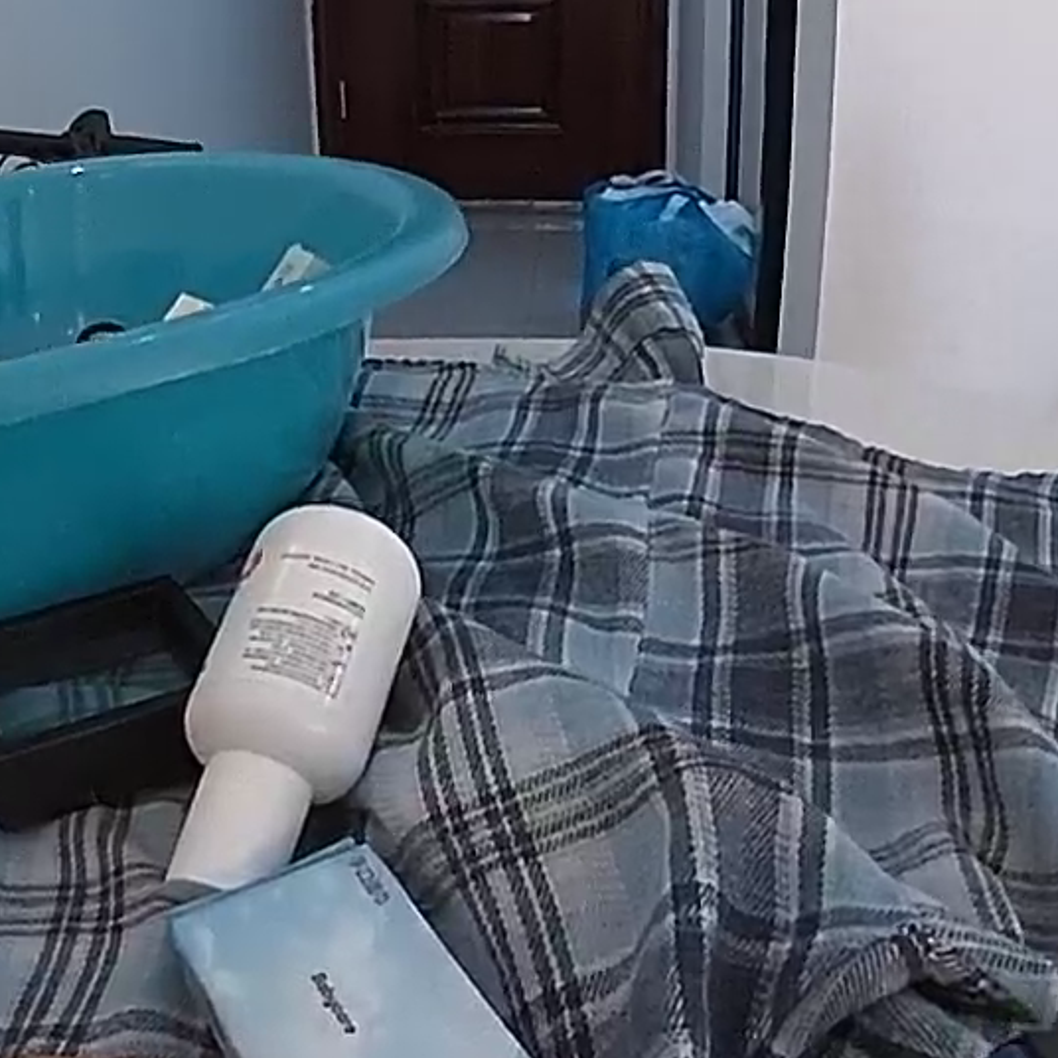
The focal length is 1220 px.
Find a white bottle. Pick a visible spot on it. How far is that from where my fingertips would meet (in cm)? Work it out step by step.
Where the fingertips would meet: pixel (462, 1019), depth ≈ 12.9 cm
White bottle: pixel (308, 652), depth ≈ 24.4 cm
Forward = object depth − fingertip depth = 24.4 − 12.9 = 11.5 cm
Right of the fingertips ≈ -3.0 cm
Down from the fingertips ≈ -4.3 cm
Straight-line distance = √(forward² + right² + down²) = √(11.5² + (-3.0)² + (-4.3)²) = 12.6 cm
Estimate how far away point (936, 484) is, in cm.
40.5
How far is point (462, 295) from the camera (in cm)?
313.0
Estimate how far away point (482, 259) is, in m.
3.434
